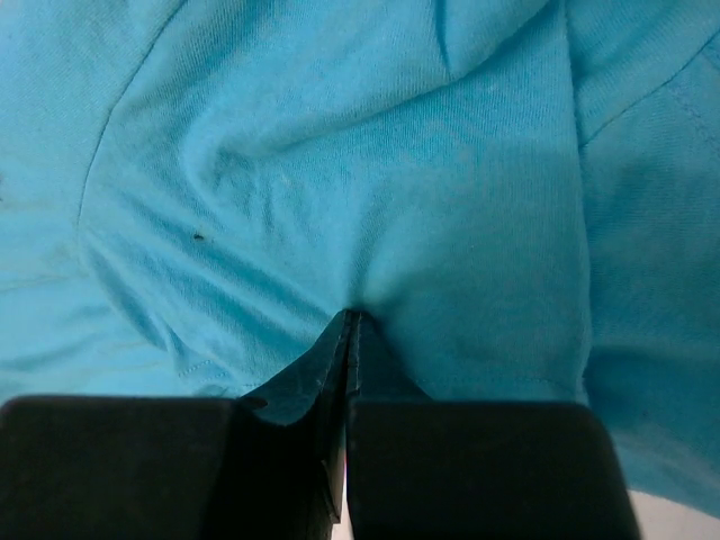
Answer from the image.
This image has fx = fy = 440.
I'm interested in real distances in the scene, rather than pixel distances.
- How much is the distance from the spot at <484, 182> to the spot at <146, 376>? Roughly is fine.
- 167 millimeters.
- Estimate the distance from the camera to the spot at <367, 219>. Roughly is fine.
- 124 millimeters.
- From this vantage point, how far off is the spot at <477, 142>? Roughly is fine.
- 107 millimeters.
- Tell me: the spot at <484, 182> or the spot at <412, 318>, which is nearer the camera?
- The spot at <484, 182>.
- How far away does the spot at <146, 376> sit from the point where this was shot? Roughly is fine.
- 194 millimeters.
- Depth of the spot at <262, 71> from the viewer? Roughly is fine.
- 117 millimeters.
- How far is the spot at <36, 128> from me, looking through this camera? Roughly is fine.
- 148 millimeters.
